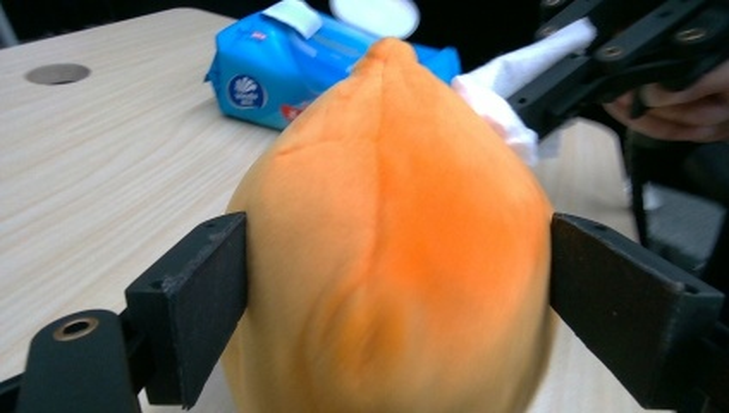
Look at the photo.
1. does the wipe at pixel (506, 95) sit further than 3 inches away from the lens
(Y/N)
Y.
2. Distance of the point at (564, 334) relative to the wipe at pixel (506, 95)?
5.7 inches.
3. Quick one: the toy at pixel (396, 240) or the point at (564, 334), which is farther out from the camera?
The point at (564, 334).
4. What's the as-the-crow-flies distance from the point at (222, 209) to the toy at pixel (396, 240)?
7.7 inches.
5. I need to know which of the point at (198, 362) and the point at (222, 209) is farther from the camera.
The point at (222, 209).
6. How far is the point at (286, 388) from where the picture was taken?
3.1 inches.
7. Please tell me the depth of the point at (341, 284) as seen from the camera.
2.9 inches.
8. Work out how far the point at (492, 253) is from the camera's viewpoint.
3.2 inches.
